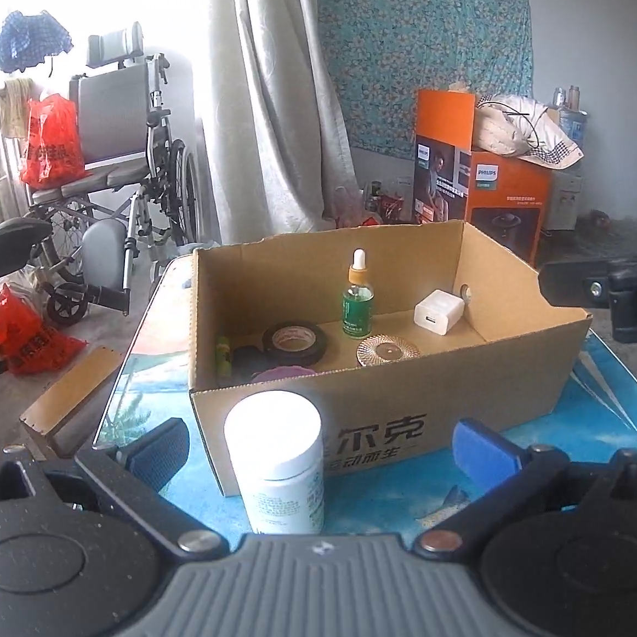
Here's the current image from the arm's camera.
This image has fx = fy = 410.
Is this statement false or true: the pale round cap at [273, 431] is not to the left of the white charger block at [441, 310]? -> false
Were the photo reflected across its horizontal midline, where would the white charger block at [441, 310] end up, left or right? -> right
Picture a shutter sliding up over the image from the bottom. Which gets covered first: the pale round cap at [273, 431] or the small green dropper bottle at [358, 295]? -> the pale round cap
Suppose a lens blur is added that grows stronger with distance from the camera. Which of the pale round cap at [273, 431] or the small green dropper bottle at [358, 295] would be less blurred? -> the pale round cap
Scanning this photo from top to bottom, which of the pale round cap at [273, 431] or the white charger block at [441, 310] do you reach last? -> the pale round cap
